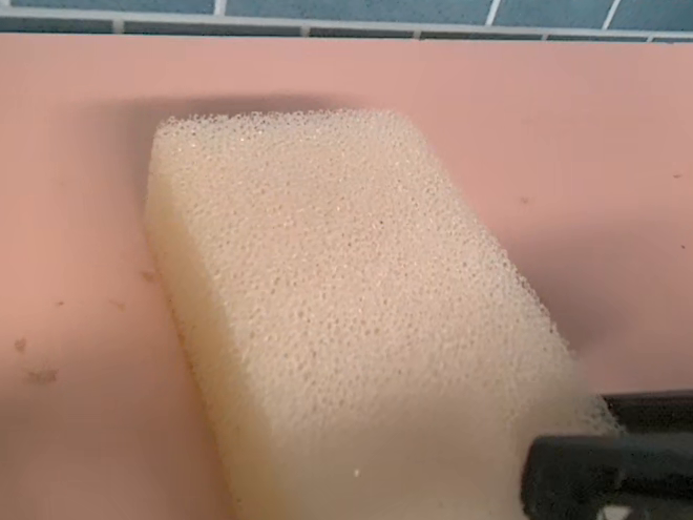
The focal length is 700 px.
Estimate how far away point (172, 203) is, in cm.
15.6
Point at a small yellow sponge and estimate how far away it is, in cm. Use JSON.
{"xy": [384, 371], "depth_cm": 13.6}
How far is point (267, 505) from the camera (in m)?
0.12
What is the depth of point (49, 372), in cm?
14.5
